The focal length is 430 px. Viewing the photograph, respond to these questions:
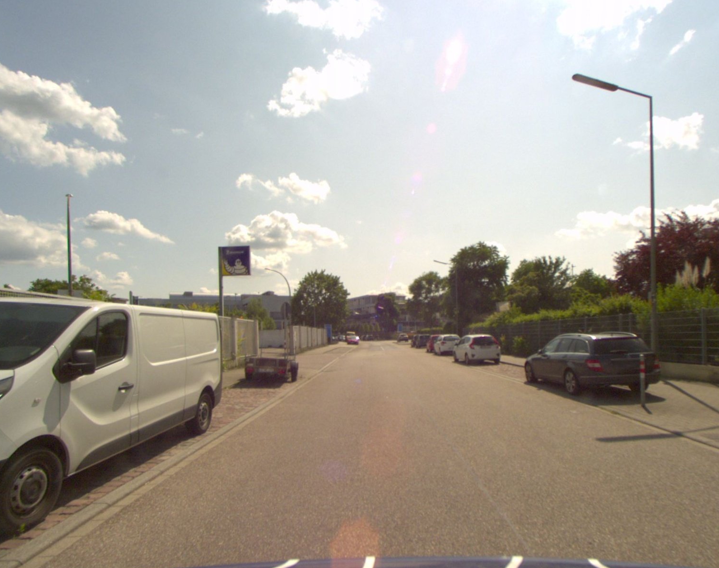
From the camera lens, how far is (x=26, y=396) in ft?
11.3

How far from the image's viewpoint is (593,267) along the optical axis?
5669 cm

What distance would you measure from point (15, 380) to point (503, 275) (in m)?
46.6

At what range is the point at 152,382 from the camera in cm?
525

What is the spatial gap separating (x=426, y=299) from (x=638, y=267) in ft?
171

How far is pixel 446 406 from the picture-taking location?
9.29 m

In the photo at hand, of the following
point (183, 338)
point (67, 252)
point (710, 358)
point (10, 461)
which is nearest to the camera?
point (10, 461)

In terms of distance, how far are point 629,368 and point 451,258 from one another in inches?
1584

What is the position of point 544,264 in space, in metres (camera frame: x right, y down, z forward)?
(21.11, -2.06, 49.40)

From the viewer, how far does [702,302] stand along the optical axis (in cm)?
1271

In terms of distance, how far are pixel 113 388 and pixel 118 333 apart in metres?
0.61

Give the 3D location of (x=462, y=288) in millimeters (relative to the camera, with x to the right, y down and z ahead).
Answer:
(11113, 640, 46423)

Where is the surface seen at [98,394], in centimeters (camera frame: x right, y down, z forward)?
(-256, 110, 424)

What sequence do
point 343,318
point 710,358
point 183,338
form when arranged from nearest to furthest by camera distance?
point 183,338
point 710,358
point 343,318

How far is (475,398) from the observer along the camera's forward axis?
1040cm

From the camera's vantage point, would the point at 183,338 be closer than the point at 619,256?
Yes

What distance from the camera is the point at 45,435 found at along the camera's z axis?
3559 mm

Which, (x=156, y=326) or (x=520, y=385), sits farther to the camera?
(x=520, y=385)

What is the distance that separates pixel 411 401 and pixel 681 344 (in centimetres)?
913

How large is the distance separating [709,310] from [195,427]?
14.2 metres

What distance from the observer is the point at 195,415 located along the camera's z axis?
6.42 m

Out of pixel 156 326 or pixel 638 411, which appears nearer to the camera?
pixel 156 326

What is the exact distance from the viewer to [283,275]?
38970 mm
